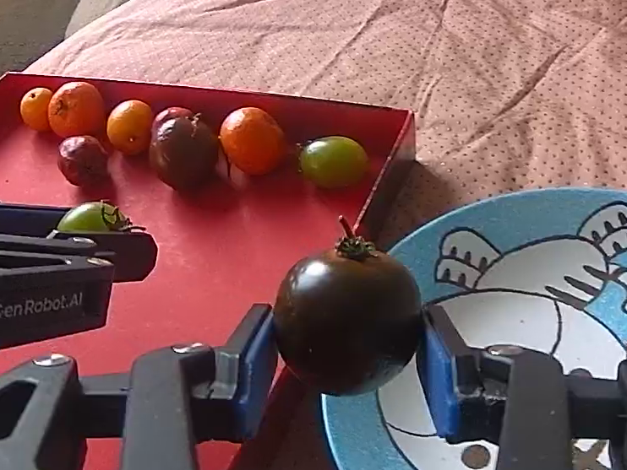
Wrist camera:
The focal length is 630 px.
Question: Tell me if the dark tomato seen at <346, 308> is wider than 0.013 m.
Answer: yes

Question: What's the range from the camera to the dark tomato seen at <346, 308>?
Answer: The camera is 0.127 m from the dark tomato seen at <346, 308>.

Question: Depth-wise, the blue bowl or the green tomato seen at <332, 164>: which comes first?
Answer: Pretty sure it's the blue bowl.

Question: To grasp the green tomato seen at <332, 164>, what opening width is needed?
Answer: Close to 0.036 m.

